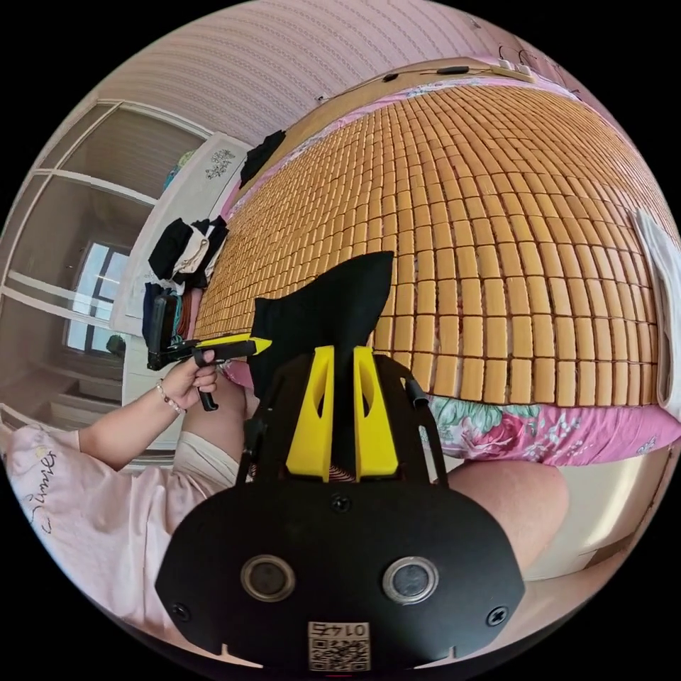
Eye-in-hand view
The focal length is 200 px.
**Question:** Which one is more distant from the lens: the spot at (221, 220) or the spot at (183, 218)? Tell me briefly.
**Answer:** Looks like the spot at (183, 218).

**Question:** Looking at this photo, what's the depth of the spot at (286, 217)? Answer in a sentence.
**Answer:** It's 47.4 cm away.

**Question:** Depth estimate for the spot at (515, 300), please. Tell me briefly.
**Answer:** 14.5 cm, roughly.

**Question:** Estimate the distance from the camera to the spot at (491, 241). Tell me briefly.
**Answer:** About 16.2 cm from the camera.

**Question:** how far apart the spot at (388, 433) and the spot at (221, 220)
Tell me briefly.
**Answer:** Roughly 112.5 cm.

